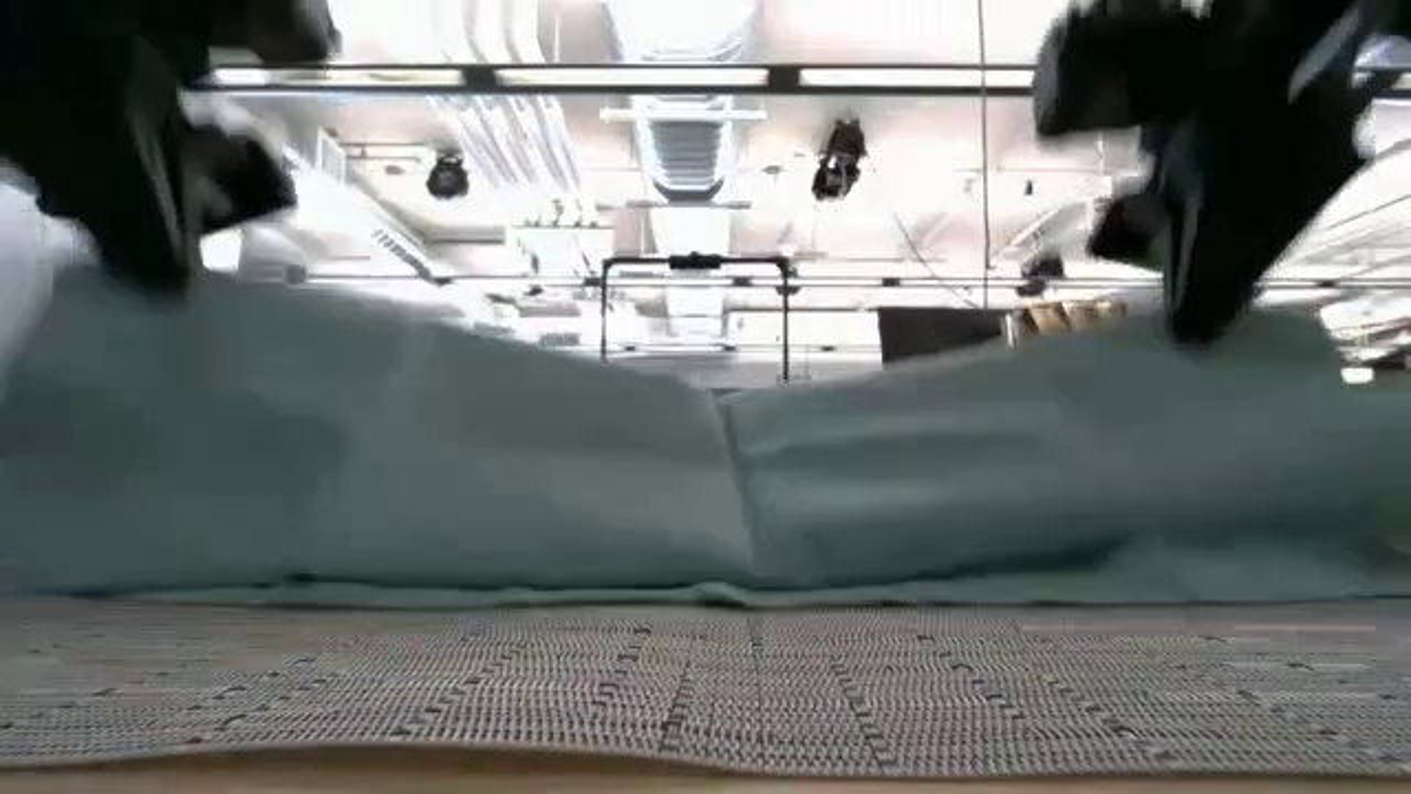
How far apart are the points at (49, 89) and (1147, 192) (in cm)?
39.4
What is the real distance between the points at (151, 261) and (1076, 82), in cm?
34.3
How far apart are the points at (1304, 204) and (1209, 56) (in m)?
0.065
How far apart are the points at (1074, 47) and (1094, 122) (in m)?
0.040
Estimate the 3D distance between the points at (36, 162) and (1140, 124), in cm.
41.1
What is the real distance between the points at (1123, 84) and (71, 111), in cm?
37.7
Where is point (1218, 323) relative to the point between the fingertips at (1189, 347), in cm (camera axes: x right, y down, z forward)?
0.6, -0.9, -0.6
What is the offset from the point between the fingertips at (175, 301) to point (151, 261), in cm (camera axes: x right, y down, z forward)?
-0.4, -1.2, -0.6
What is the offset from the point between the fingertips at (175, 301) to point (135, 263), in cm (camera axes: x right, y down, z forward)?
-0.8, -1.1, -0.7
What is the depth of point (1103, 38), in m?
0.273
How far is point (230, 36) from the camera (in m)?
0.270
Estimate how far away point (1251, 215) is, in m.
0.267
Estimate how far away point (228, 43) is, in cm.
27.3
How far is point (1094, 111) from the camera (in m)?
0.303
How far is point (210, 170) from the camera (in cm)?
27.5
